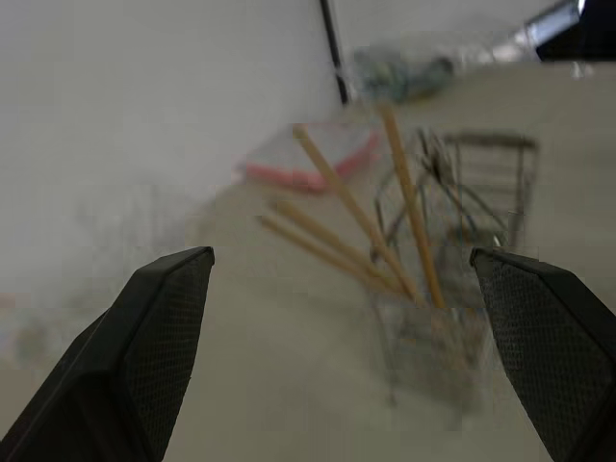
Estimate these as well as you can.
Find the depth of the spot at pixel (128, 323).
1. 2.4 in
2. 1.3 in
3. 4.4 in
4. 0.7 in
1
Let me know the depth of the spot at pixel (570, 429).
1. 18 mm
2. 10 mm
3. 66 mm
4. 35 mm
3
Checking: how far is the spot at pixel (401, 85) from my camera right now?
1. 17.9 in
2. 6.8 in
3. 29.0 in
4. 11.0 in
3
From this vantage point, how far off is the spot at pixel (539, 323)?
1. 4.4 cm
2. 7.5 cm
2
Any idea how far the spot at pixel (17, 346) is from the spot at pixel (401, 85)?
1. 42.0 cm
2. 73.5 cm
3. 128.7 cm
2
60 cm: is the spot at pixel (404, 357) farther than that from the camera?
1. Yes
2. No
2
